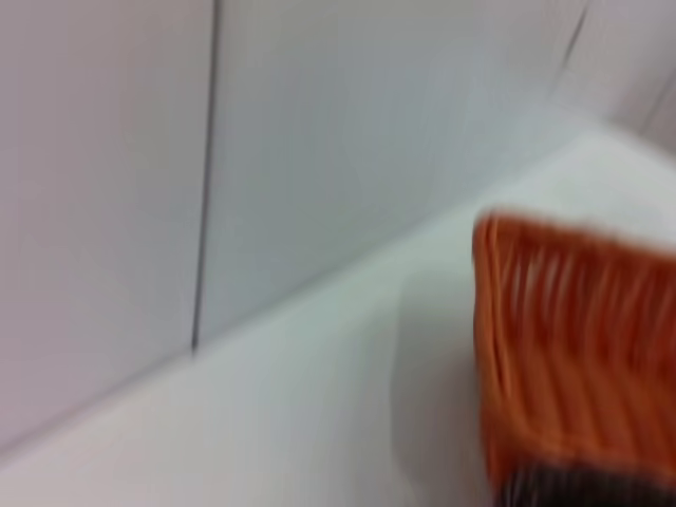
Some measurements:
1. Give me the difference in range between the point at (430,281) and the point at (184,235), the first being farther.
Approx. 194 mm
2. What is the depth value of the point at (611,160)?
Approx. 825 mm
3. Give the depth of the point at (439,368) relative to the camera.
Approx. 491 mm
